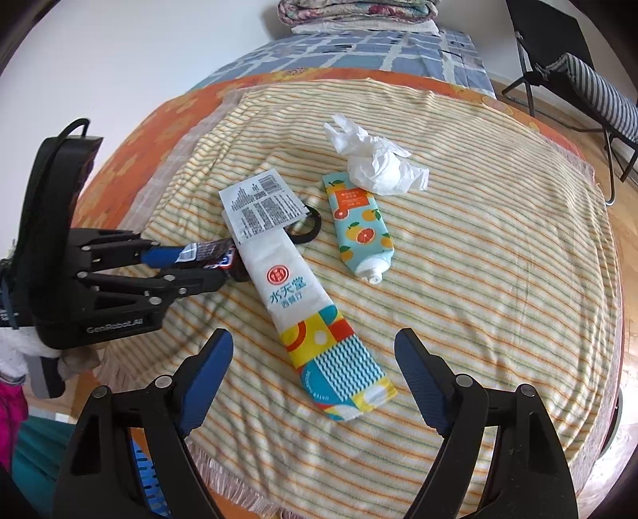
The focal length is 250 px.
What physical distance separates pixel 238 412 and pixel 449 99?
1.387 ft

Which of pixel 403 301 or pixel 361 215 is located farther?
pixel 361 215

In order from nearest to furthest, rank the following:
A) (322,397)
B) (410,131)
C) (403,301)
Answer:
(322,397)
(403,301)
(410,131)

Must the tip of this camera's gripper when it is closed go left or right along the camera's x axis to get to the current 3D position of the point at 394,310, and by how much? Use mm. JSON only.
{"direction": "right", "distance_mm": 51}

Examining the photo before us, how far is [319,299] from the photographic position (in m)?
0.148

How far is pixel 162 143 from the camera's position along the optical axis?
0.386m

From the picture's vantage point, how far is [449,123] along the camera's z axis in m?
0.222

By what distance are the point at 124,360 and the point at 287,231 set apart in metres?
0.209

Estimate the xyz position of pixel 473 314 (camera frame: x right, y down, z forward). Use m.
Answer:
(0.108, 0.033, 0.138)

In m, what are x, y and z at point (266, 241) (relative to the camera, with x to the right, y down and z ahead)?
(-0.034, -0.017, 0.174)

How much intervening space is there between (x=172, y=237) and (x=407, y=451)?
0.900ft

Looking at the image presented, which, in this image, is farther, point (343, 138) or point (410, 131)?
point (410, 131)

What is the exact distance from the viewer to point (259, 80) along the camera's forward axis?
0.422 meters

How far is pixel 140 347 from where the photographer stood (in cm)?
17.9

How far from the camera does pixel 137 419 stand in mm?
54

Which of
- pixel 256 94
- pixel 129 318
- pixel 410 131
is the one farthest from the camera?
pixel 256 94

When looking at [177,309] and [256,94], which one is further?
[256,94]

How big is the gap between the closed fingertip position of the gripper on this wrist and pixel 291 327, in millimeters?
19

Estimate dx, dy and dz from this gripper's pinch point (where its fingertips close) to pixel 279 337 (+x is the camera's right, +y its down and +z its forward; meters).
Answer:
(-0.024, 0.011, 0.028)

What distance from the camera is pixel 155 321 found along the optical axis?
0.364ft

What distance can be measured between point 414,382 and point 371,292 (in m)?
0.080

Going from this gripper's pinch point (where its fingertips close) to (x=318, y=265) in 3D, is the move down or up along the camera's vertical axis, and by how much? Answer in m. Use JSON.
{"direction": "up", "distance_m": 0.036}

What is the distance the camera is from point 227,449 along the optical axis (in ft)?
0.426

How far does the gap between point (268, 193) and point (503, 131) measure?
302 mm

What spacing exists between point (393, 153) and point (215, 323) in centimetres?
18.8

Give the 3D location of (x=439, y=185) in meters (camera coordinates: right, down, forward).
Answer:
(0.109, -0.070, 0.186)

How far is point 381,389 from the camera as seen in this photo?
0.400 feet
